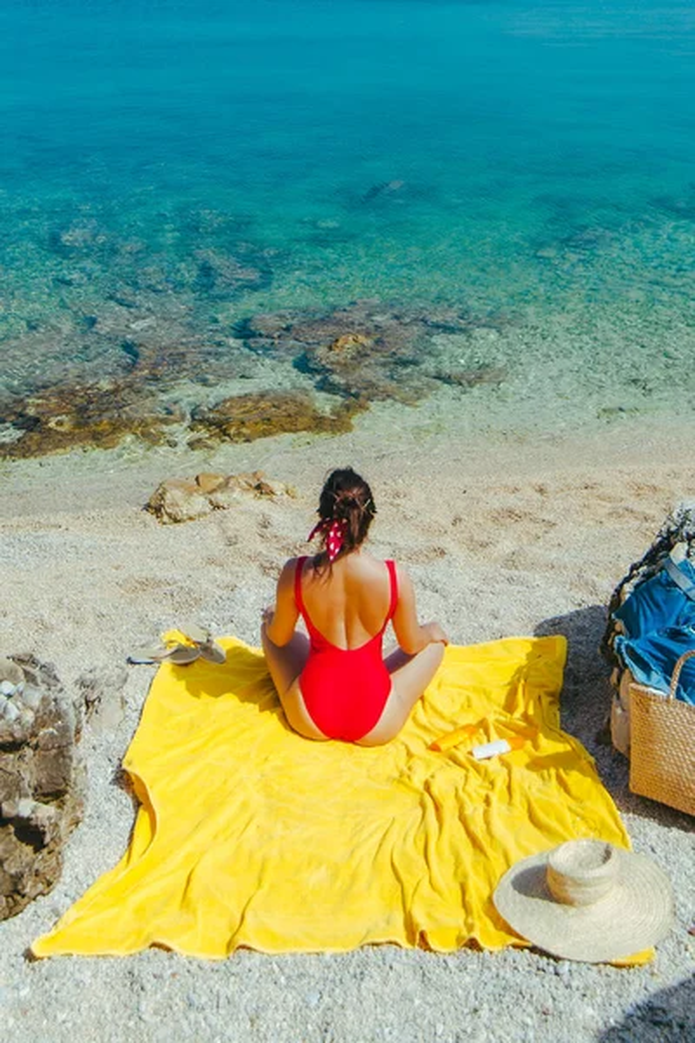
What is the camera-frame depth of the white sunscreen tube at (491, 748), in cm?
571.5
